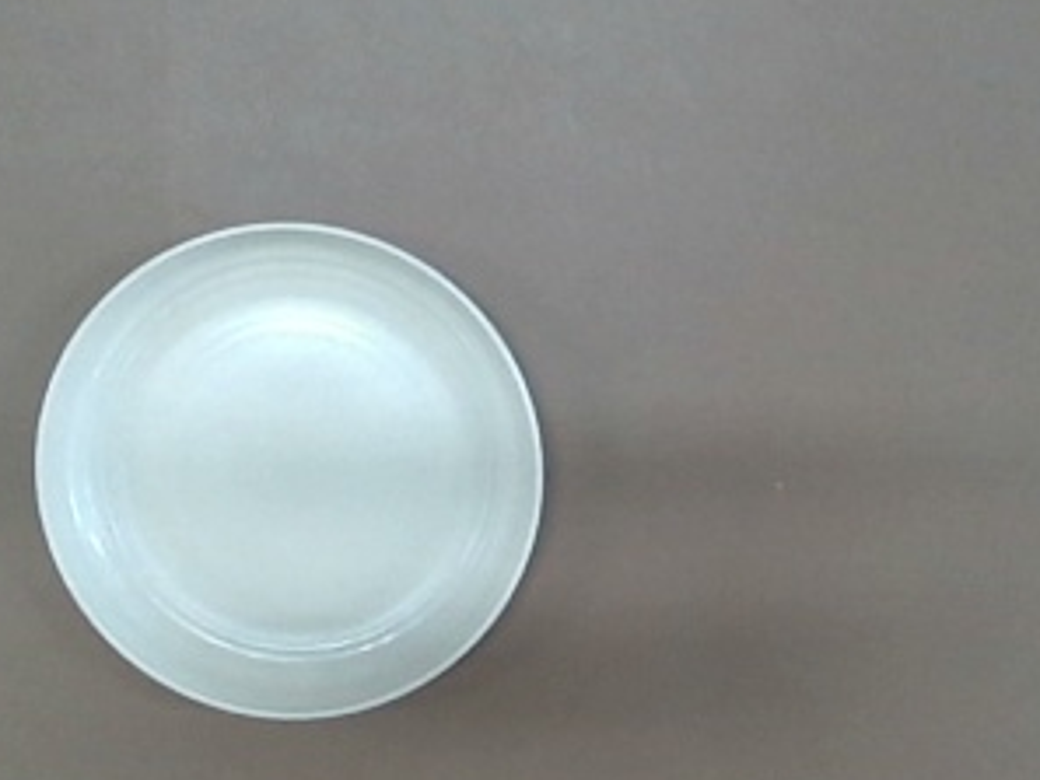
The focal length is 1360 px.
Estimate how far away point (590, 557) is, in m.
0.558
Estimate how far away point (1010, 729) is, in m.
0.565
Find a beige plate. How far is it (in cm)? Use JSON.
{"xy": [288, 473], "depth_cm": 55.0}
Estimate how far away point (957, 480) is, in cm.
55.1
